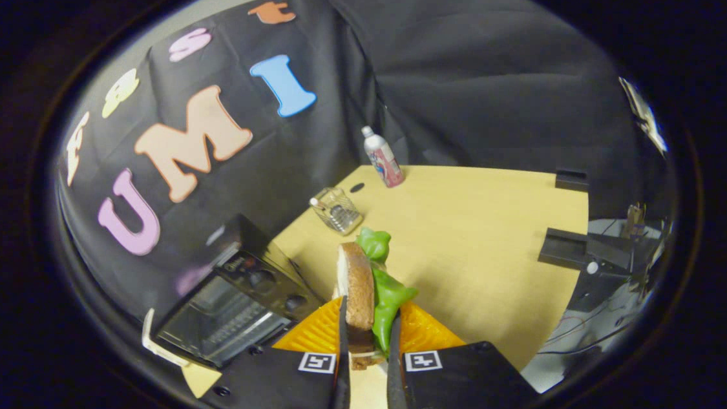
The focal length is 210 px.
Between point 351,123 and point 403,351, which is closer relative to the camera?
point 403,351

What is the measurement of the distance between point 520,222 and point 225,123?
83.5 cm

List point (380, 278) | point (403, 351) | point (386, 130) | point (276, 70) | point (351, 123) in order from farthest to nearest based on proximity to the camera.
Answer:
point (386, 130) > point (351, 123) > point (276, 70) > point (380, 278) > point (403, 351)

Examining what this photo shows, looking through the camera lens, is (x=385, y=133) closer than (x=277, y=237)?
No

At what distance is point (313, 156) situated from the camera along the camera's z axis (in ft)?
2.46

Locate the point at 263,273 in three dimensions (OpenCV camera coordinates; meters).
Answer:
(-0.121, 0.094, 0.222)

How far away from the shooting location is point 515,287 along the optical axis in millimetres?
210

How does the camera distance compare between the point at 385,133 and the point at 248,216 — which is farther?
the point at 385,133

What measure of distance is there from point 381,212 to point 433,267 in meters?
0.22

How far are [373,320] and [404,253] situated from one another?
0.27 metres

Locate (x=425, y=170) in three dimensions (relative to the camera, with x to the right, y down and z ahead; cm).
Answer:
(17.5, -11.3, 57.8)

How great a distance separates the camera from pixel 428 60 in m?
0.60

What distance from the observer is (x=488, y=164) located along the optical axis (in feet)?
2.58

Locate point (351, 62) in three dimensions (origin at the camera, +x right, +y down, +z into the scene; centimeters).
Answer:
(-6.0, -72.3, 73.7)

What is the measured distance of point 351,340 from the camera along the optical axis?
0.303ft

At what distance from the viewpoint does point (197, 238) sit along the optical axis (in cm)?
53.9

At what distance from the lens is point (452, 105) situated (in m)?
0.70

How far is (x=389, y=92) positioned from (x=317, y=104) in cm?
35.7

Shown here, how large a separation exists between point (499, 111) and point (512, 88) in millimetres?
126

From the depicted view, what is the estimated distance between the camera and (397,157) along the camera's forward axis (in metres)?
0.99

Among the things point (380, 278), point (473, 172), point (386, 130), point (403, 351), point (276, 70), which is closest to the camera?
point (403, 351)

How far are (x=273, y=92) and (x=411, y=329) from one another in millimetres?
813

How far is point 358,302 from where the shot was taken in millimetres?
103
